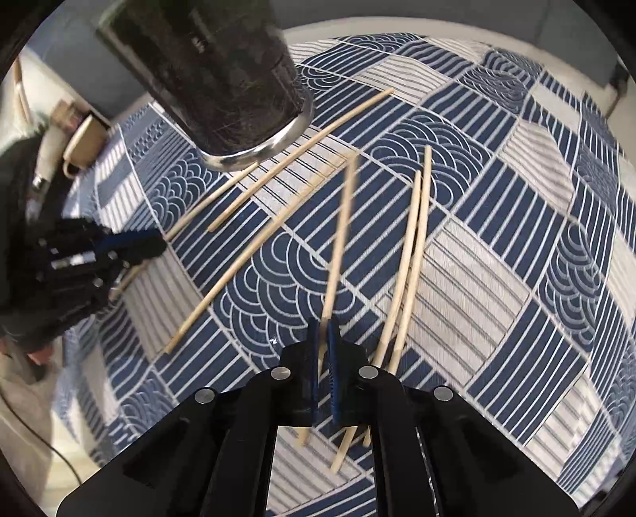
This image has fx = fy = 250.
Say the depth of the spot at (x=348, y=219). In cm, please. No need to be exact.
14 cm
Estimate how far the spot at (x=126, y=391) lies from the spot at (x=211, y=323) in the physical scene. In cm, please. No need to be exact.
13 cm
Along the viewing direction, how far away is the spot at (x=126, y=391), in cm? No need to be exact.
15 cm
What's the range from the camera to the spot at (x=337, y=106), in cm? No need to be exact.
17 cm
